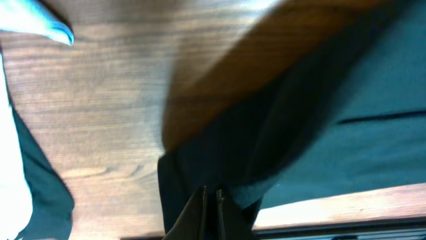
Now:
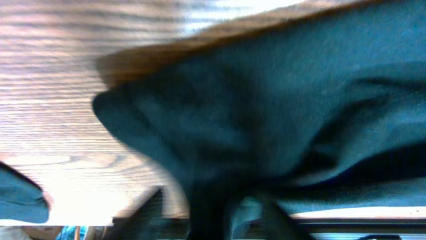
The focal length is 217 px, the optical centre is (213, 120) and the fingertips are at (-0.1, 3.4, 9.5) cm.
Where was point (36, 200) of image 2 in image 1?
[68, 213]
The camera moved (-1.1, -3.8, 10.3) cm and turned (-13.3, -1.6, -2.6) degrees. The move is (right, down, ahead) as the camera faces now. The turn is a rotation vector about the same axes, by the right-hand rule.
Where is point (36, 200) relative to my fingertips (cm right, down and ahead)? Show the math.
In image 1: (68, 213)
Lens distortion: small
Corrected for the turn = (68, 213) rotated by (13.3, 1.6, 2.6) degrees = (83, 151)
Shift in y = 151 - 200 = -49 px
Pixels from centre = 151 - 120 = 31 px
Depth = (focal length × move down - pixels from centre × move ahead) / shift = (217 × (-3.8) - 31 × 10.3) / (-49) = (-824.6 - 319.3) / (-49) = -1143.9 / (-49) = 23.3 cm
Right of the camera ≈ -19.2 cm
Down from the camera ≈ 8.7 cm
Offset = (right, down, depth) - fingertips = (-19.2, 8.7, 23.3) - (-0.1, 3.4, 9.5) = (-19.1, 5.3, 13.8) cm
If I closed now, would that point be between the fingertips? no
